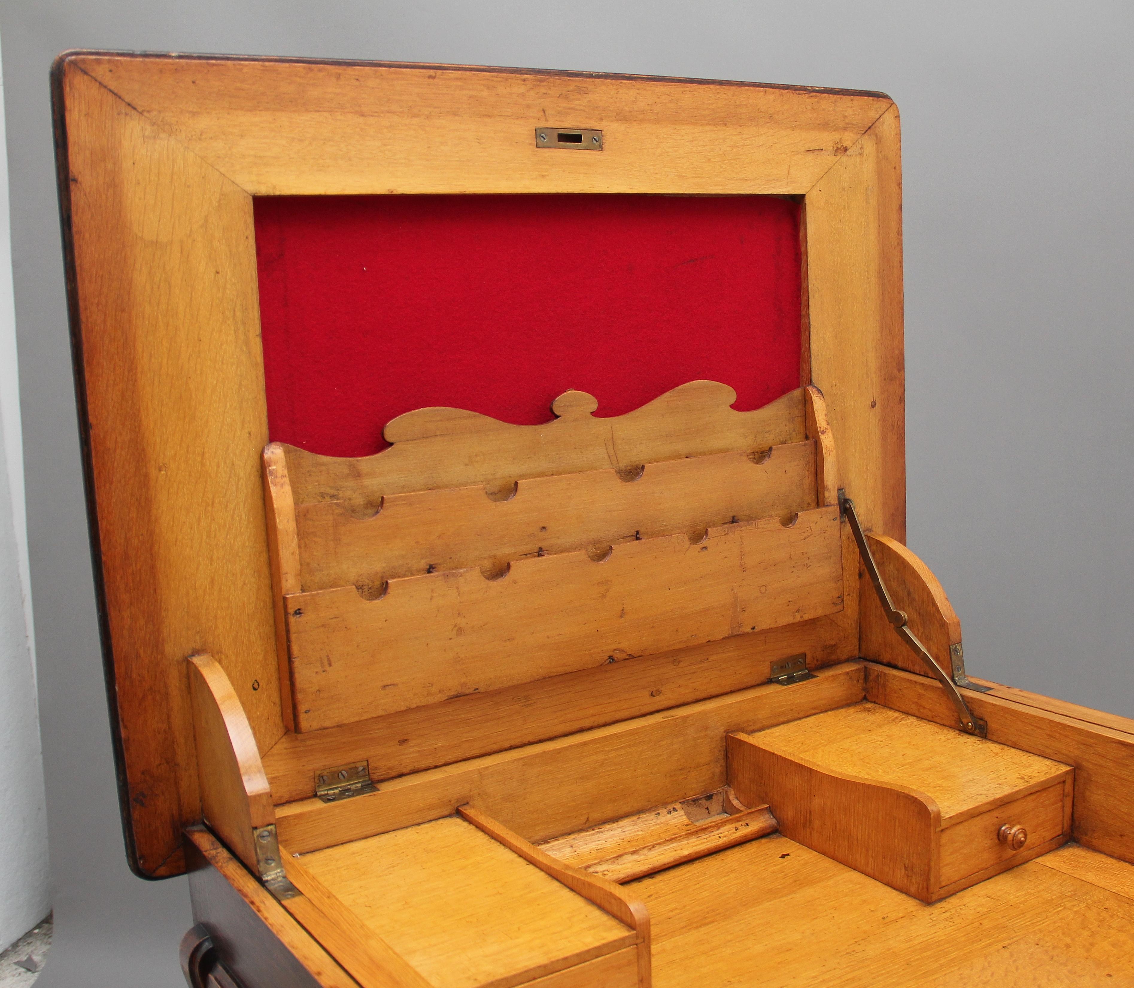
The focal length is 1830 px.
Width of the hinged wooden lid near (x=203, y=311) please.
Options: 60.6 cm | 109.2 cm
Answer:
60.6 cm
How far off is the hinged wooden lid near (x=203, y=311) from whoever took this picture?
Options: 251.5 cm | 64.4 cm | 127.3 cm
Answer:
127.3 cm
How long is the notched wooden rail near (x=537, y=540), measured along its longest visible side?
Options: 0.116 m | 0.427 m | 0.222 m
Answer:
0.427 m
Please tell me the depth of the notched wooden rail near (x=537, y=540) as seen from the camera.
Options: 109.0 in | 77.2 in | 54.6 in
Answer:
54.6 in
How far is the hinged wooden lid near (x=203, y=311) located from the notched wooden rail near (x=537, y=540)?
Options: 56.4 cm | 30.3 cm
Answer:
30.3 cm
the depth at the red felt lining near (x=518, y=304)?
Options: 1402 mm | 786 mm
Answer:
1402 mm
